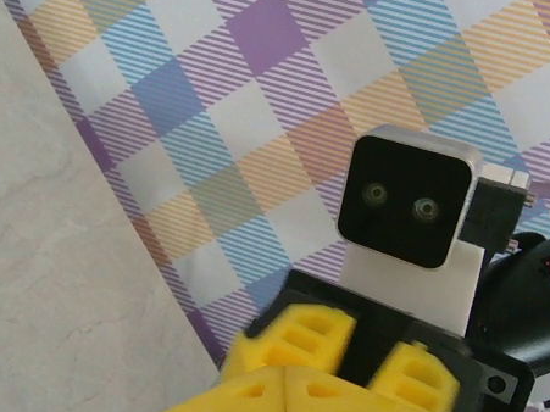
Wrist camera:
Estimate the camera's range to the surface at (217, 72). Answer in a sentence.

The surface at (217, 72) sits about 27.3 inches away.

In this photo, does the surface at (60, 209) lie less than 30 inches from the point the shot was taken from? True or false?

true

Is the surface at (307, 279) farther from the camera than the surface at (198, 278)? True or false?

false

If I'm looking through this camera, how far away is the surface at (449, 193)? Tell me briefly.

Depth: 6.0 inches.

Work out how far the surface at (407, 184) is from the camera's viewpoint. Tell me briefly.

Estimated at 6.2 inches.

